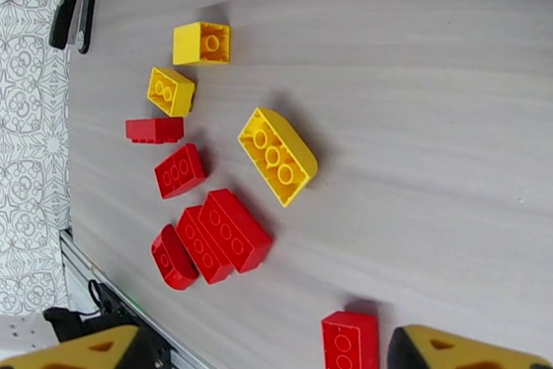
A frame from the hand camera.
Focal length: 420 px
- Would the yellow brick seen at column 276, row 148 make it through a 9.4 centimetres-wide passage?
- Yes.
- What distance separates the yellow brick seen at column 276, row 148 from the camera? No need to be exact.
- 28 centimetres.
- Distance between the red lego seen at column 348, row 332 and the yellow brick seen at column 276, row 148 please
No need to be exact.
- 13 centimetres.
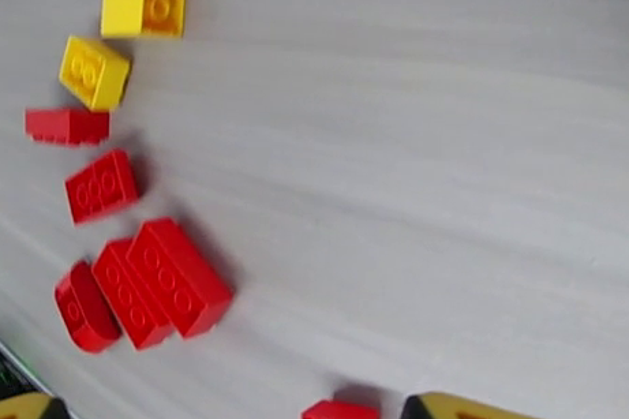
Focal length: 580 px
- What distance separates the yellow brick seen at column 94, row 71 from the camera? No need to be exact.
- 35 centimetres.
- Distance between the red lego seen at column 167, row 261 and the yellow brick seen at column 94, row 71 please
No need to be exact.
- 13 centimetres.
